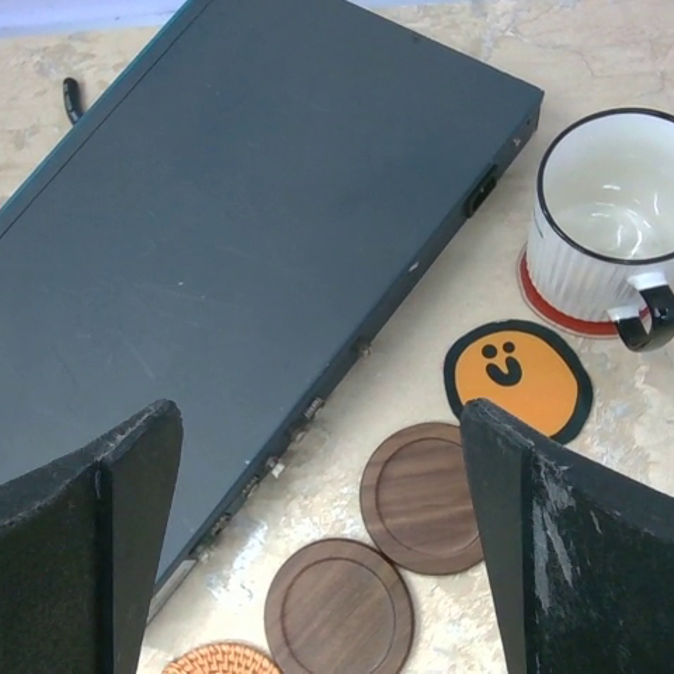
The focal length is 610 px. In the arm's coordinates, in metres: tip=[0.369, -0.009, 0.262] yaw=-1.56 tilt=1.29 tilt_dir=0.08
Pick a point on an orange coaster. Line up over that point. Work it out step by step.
Orange coaster: at (511, 364)
Where the gripper would land: (419, 517)
Error right in the picture ≈ 0.064 m
Error up in the picture ≈ 0.091 m
Picture right, in the arm's axes = (cos(yaw), sin(yaw)) = (cos(-1.56), sin(-1.56)) = (0.011, -1.000)
Picture up, in the arm's axes = (-sin(yaw), cos(yaw)) = (1.000, 0.011)
Move = error right * picture right + error up * picture up = 0.064 * (0.011, -1.000) + 0.091 * (1.000, 0.011) = (0.092, -0.063) m
New position = tip + move = (0.369, -0.009) + (0.092, -0.063) = (0.461, -0.072) m
Distance to move = sqrt(0.092^2 + (-0.063)^2) = 0.112 m
Lined up before the move (within 0.02 m)? 0.112 >= 0.02, so no
